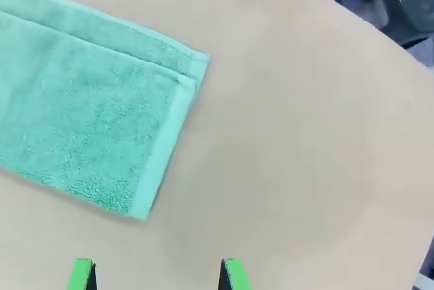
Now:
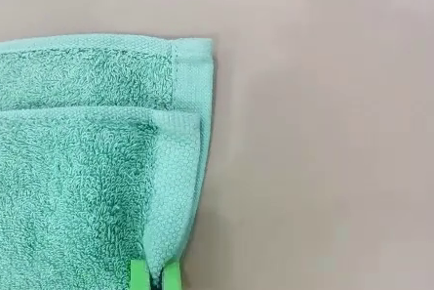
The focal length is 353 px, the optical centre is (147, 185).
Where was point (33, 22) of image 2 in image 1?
[136, 16]
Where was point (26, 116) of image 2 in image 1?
[122, 56]
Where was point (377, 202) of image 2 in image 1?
[255, 140]
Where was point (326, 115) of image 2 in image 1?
[242, 99]
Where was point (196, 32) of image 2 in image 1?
[204, 51]
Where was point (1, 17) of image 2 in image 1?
[119, 4]
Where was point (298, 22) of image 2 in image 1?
[244, 62]
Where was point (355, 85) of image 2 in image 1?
[258, 92]
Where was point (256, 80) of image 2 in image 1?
[220, 78]
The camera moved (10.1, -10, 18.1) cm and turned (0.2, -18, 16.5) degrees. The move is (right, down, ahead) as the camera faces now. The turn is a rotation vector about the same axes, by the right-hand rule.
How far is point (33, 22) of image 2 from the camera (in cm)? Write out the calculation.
In image 1: (136, 16)
Lens distortion: too large to triangulate
Estimated depth ~ 15.7 cm
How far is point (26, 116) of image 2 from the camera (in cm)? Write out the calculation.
In image 1: (122, 56)
Lens distortion: too large to triangulate
Estimated depth ~ 15.5 cm
